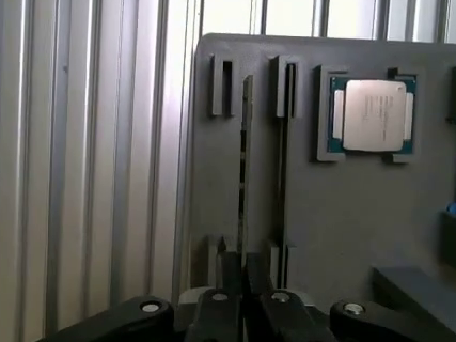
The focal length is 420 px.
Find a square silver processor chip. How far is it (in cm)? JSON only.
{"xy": [373, 123], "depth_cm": 24.7}
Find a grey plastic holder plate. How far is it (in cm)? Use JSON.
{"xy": [354, 213], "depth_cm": 26.3}
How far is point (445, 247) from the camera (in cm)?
26.4
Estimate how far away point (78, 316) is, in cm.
26.3
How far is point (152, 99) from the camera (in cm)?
26.0
